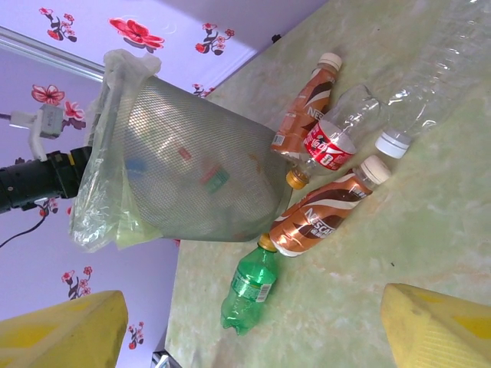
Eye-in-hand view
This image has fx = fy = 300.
<question>Reading the picture as a north-up map, is the white cap @ [376, 170] further south than the green bottle @ [256, 272]? Format: JSON</question>
<answer>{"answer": "no"}</answer>
<question>Sorting the image centre and the white cap @ [376, 170] by x ascending, which comes first, the object or the centre? Format: JSON</question>
<answer>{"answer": "the centre"}</answer>
<question>If every pixel's x is replaced by the image width minus x, which side of the green bottle @ [256, 272] does the white cap @ [376, 170] land on, right or left? Format: JSON</question>
<answer>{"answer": "left"}</answer>
